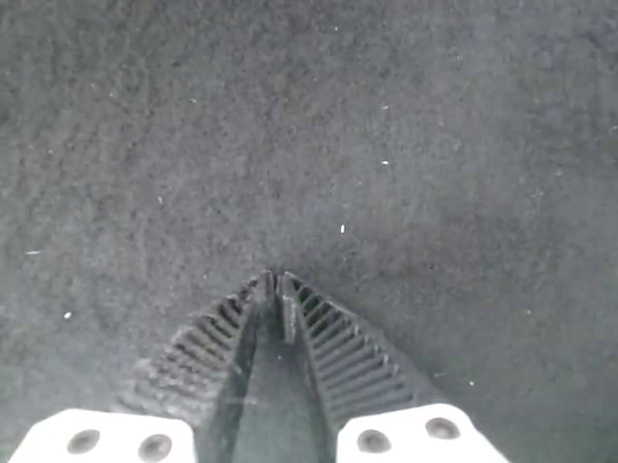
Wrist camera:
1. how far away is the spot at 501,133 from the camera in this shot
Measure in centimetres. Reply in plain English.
Somewhere near 13.1 cm.
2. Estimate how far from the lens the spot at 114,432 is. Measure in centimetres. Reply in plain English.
About 7.7 cm.
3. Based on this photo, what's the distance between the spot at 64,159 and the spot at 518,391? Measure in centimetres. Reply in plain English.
Around 15.3 cm, point to point.
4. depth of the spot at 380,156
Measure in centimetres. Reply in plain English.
Around 13.1 cm.
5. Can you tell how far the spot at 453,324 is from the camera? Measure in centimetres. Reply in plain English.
I'd estimate 13.3 cm.
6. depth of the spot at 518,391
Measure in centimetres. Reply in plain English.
I'd estimate 13.4 cm.
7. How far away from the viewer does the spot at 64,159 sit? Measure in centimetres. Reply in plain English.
That's 13.0 cm.
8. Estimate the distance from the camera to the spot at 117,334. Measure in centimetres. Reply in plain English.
Roughly 13.0 cm from the viewpoint.
